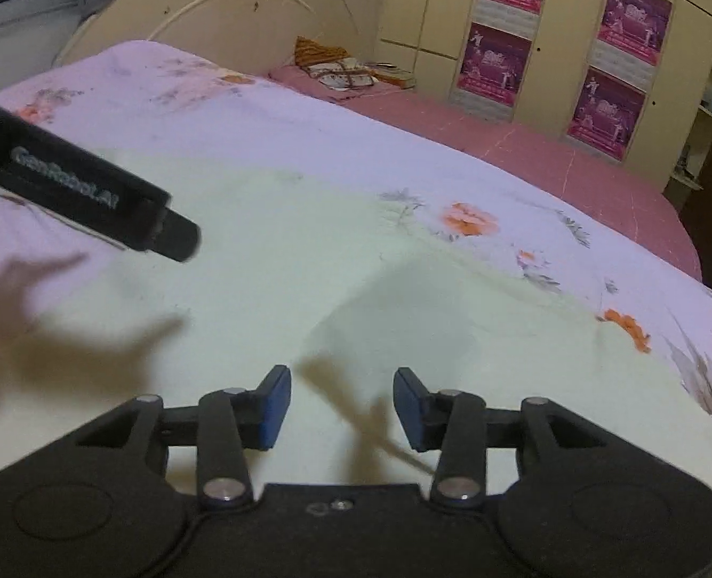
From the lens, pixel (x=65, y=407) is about 0.149 meters away.
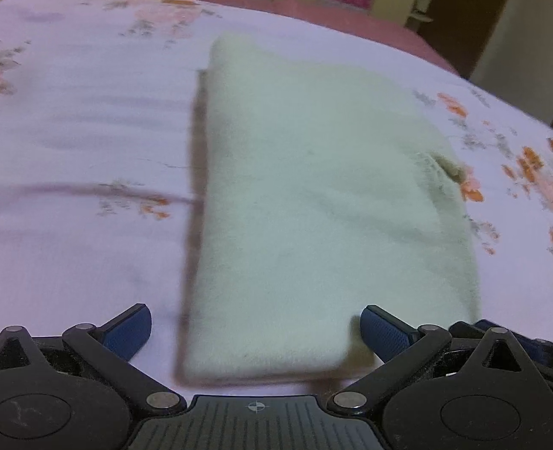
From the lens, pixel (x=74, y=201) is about 0.162 meters away.
